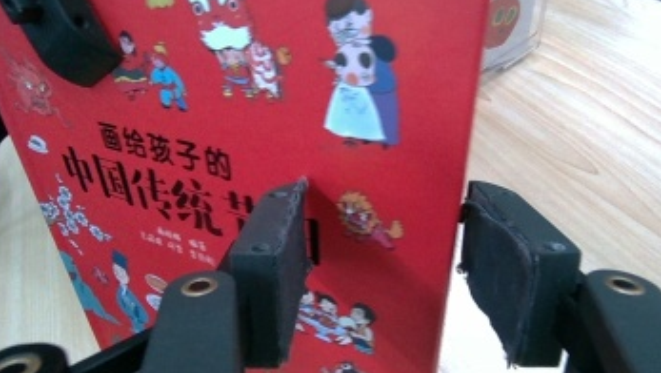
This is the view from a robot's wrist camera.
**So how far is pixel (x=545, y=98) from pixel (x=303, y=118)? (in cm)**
28.5 cm or so.

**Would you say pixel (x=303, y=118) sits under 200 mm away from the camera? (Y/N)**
Y.

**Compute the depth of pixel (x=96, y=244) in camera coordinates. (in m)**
It's roughly 0.184 m from the lens.

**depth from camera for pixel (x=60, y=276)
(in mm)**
The depth is 323 mm.

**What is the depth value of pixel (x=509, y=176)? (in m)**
Maybe 0.277 m.

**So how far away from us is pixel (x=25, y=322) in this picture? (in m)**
Around 0.304 m.

